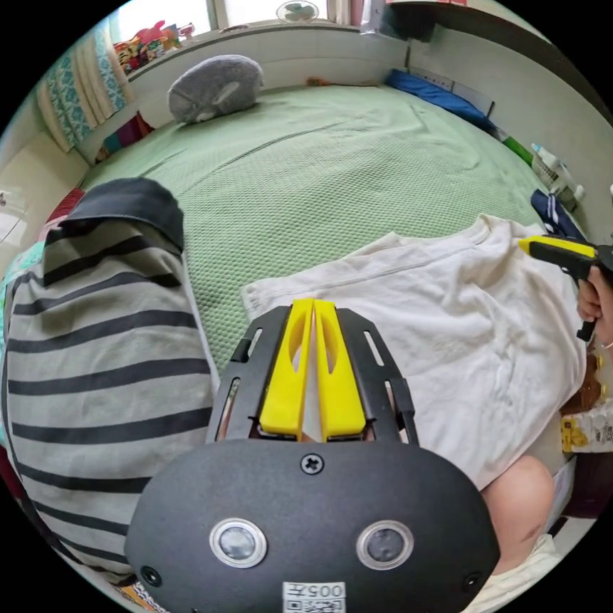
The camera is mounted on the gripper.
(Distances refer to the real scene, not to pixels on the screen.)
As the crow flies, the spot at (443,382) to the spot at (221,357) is 9.9 inches.
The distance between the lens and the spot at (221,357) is 8.2 inches.
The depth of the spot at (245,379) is 2.9 inches.
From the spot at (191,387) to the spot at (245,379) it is 3.0 inches.
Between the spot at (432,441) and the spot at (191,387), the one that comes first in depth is the spot at (191,387).
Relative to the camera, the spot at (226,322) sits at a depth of 8.9 inches.
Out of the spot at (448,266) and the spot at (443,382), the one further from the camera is the spot at (448,266).
